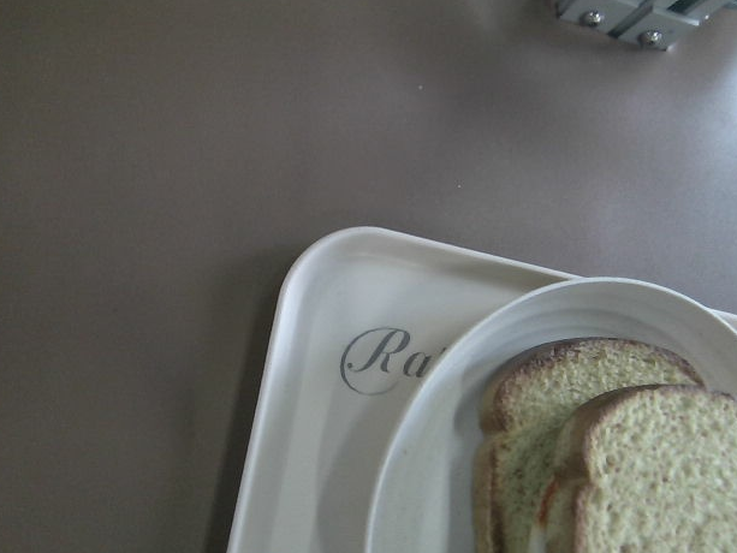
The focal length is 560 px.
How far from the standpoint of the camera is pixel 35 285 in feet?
0.635

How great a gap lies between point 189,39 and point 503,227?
150 mm

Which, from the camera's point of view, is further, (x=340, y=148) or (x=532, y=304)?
(x=340, y=148)

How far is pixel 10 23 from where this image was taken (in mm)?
202

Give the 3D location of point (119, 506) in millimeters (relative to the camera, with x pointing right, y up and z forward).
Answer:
(-85, -79, 191)

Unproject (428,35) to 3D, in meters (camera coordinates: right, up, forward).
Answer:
(0.026, 0.106, 0.247)

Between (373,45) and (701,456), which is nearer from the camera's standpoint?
(701,456)

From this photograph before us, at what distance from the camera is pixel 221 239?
212 mm

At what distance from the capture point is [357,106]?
23.4 centimetres

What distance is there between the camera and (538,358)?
20.2cm

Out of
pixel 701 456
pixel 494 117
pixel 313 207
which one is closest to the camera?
pixel 701 456

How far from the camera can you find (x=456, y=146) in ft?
0.800

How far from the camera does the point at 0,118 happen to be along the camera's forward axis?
197 millimetres

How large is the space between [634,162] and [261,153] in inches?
6.94

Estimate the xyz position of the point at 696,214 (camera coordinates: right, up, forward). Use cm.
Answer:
(16.1, 3.0, 27.5)

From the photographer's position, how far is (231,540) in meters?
0.191

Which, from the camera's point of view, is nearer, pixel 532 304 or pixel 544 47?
pixel 532 304

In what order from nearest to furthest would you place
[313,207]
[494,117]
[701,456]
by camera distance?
[701,456] < [313,207] < [494,117]

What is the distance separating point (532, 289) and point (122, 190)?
167mm

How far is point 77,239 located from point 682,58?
29.4 centimetres

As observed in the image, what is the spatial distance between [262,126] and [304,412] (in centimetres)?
11.2

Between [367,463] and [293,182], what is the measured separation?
11.3 centimetres

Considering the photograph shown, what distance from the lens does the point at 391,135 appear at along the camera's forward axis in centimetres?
23.6
